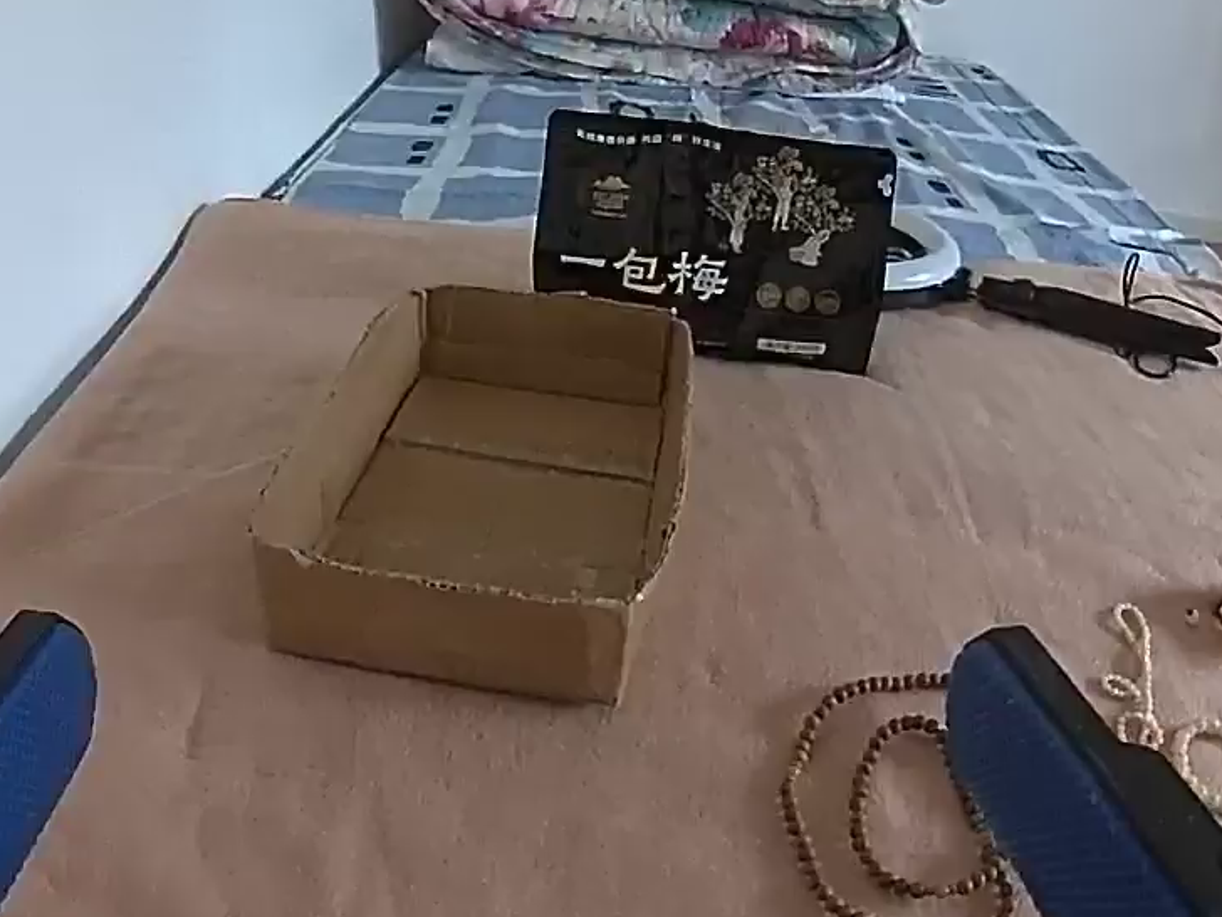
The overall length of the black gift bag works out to 23.8 centimeters.
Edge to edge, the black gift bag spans 14.7 centimeters.
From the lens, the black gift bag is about 67.8 centimeters away.
